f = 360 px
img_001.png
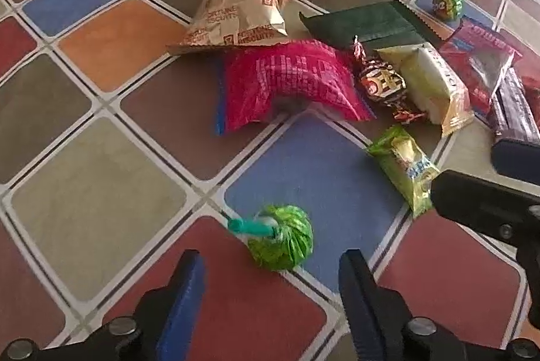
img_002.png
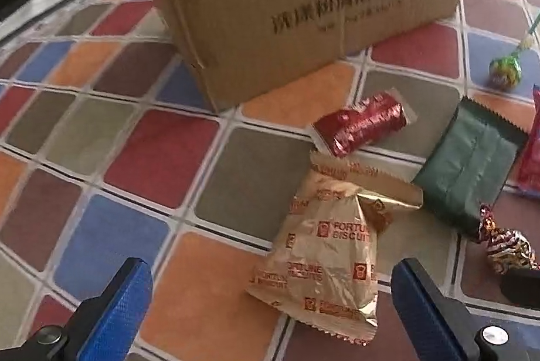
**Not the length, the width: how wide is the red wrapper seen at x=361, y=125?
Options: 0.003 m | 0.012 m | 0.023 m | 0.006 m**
0.023 m

